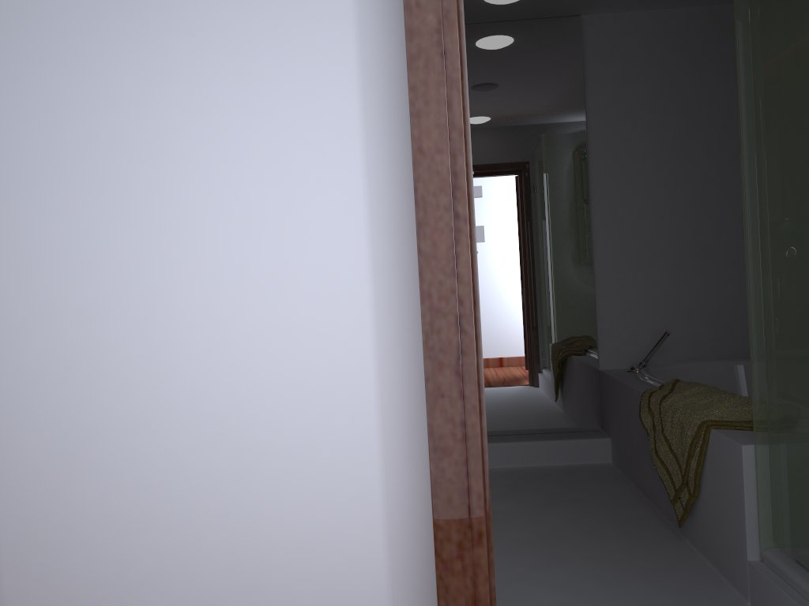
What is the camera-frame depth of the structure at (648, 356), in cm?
354.8
